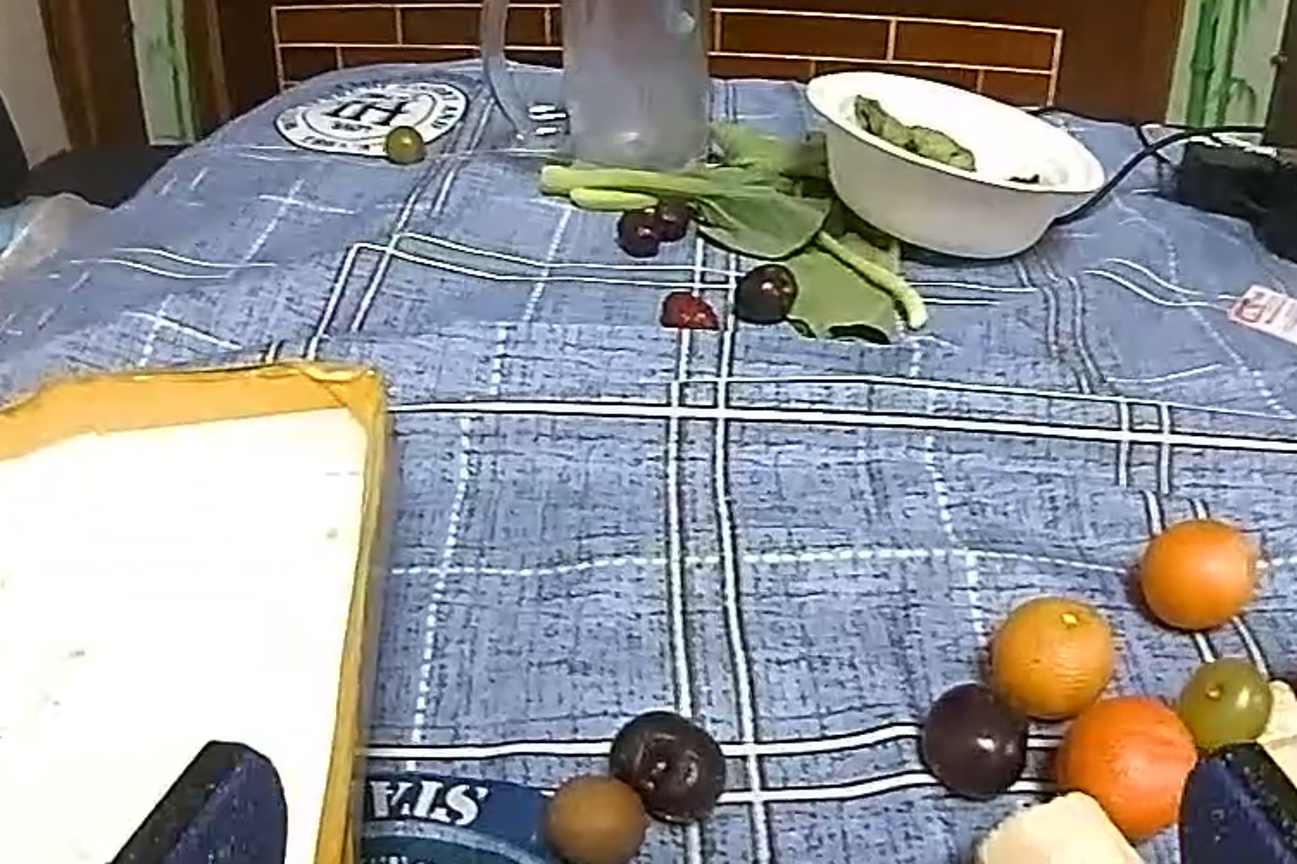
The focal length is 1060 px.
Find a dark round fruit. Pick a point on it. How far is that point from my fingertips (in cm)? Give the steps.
Where the fingertips would meet: at (734, 716), depth ≈ 13.1 cm
Dark round fruit: at (668, 759), depth ≈ 22.8 cm
Forward = object depth − fingertip depth = 22.8 − 13.1 = 9.7 cm
Right of the fingertips ≈ -1.5 cm
Down from the fingertips ≈ 3.6 cm
Total distance = √(forward² + right² + down²) = √(9.7² + (-1.5)² + 3.6²) = 10.5 cm
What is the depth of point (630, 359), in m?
0.389
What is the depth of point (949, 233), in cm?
47.5
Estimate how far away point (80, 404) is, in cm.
30.9
